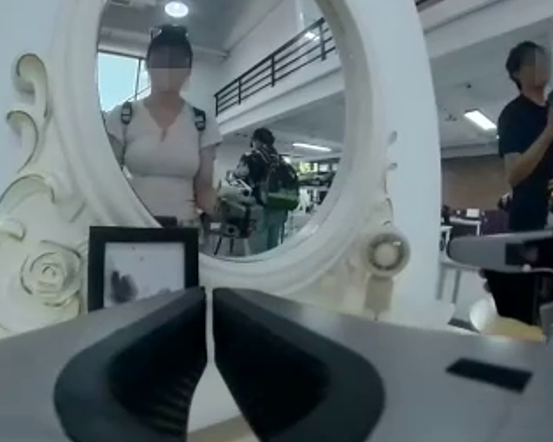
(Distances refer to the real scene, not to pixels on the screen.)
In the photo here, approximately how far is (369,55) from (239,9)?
0.27 meters

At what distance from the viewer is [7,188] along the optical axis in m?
0.18

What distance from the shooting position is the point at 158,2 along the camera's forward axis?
0.28 m

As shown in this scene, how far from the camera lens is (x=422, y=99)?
0.69 meters

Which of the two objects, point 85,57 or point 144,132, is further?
point 144,132

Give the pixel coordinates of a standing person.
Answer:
(532,162)

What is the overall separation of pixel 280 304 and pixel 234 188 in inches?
11.71

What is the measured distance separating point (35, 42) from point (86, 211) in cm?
20.5

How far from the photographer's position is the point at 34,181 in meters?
0.19

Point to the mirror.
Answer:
[225, 92]

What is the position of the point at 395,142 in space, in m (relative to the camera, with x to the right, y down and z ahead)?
(0.267, -0.159, 0.565)

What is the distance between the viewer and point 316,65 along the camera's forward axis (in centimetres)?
47.3

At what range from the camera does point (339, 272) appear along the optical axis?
1.509ft

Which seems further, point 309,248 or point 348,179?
point 348,179

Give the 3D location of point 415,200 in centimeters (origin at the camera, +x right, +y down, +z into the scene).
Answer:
(33.9, -3.8, 64.7)

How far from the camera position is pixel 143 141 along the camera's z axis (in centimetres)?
28.7

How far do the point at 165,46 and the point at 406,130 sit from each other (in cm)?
56.2

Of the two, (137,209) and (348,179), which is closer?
(137,209)

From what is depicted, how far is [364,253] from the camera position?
1.355 ft
